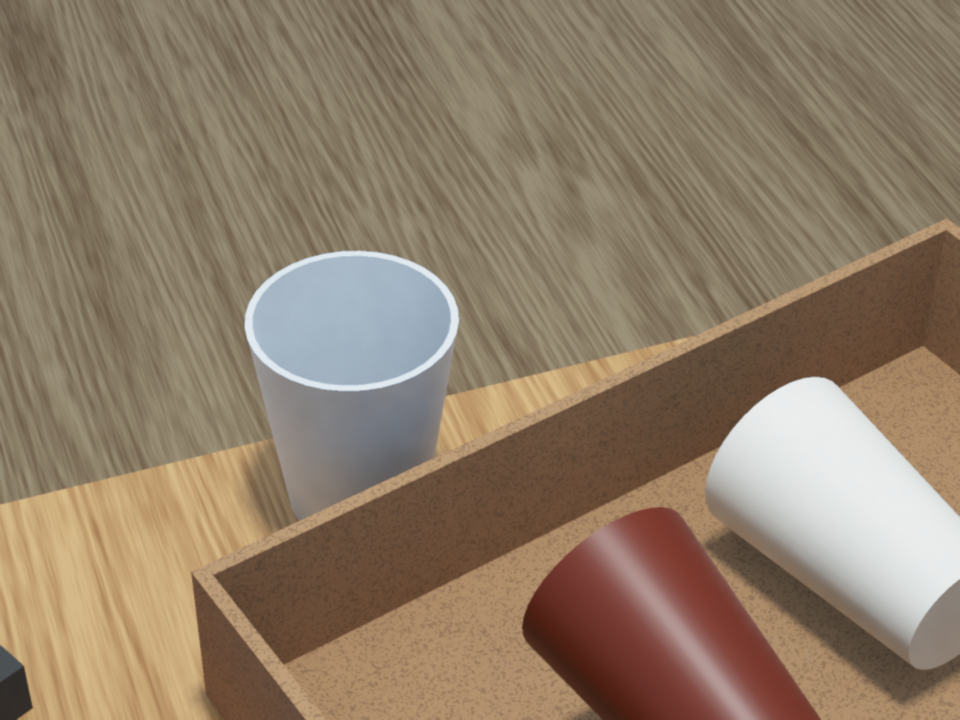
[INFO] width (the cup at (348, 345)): 0.08 meters
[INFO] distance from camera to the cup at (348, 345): 0.94 meters
